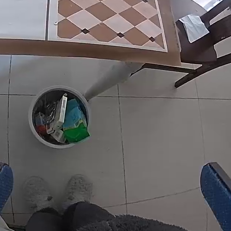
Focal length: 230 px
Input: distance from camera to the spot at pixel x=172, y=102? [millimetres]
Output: That's 1393 mm.
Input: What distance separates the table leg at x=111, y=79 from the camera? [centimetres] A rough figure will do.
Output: Depth: 84 cm.
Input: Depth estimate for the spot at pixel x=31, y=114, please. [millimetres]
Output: It's about 827 mm away.
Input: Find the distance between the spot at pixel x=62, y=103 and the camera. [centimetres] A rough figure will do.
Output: Looks like 86 cm.
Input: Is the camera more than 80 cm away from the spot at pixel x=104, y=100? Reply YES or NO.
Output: YES
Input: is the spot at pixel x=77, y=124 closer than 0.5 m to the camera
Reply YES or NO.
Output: NO
